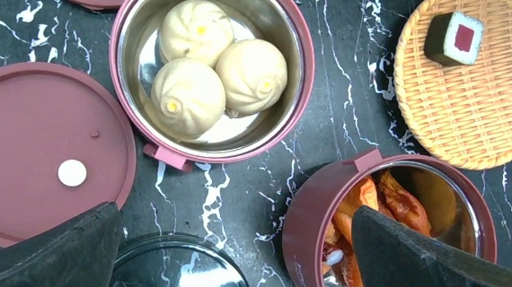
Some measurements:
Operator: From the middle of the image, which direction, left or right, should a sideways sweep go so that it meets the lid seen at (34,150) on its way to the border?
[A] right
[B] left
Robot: [B] left
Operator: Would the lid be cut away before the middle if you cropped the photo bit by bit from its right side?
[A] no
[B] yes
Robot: [A] no
